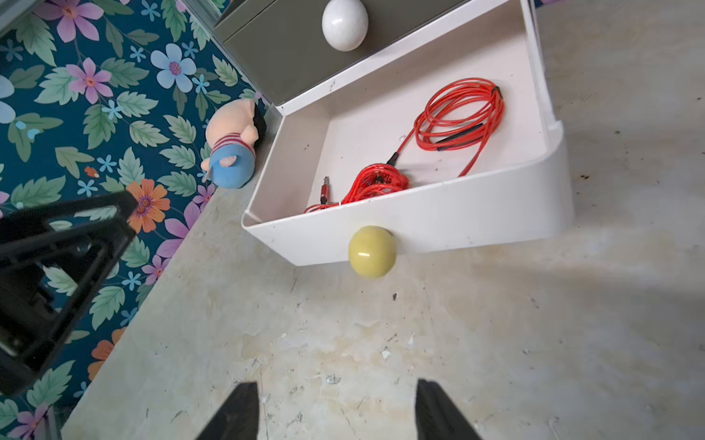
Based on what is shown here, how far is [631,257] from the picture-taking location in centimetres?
21.3

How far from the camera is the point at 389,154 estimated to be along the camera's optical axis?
263 mm

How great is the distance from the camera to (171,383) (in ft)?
1.24

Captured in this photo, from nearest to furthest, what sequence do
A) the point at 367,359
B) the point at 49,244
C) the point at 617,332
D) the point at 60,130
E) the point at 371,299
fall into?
the point at 49,244
the point at 617,332
the point at 367,359
the point at 371,299
the point at 60,130

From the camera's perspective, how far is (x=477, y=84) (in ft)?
0.78

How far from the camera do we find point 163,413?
1.175ft

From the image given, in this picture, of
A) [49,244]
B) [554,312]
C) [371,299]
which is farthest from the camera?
[371,299]

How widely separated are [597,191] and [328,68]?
0.698 ft

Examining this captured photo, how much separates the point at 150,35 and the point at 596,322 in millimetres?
790

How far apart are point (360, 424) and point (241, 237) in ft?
1.03

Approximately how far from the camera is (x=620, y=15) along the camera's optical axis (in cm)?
32.4

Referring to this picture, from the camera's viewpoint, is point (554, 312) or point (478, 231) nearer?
point (478, 231)

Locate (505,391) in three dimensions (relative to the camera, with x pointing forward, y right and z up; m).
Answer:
(0.208, 0.095, -0.101)

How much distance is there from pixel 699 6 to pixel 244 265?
0.51 metres

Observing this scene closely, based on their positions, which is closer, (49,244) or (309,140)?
(49,244)

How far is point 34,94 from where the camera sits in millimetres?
479

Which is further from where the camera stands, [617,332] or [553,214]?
[617,332]

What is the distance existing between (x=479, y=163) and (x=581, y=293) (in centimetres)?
10.1

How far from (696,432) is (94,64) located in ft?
2.67

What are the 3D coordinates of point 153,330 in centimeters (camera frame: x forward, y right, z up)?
(46.7, -30.8, -16.0)

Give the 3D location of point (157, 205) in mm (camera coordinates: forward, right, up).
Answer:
(633, -410, 30)

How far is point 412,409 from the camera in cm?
22.9

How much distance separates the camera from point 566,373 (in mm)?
198
